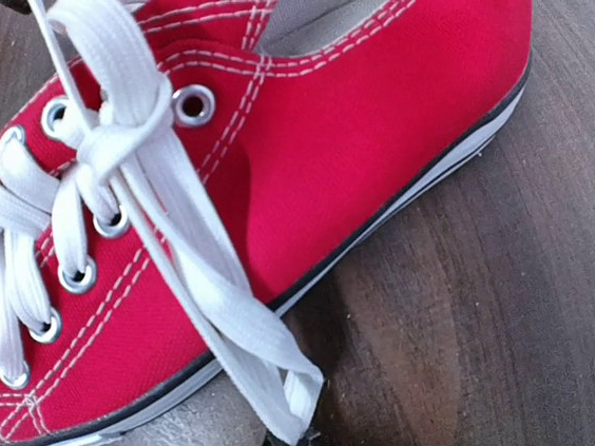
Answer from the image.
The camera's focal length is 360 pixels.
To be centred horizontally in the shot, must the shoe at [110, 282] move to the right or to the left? right
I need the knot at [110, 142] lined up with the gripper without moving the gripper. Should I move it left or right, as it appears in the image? right
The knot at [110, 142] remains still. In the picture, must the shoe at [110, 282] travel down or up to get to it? up
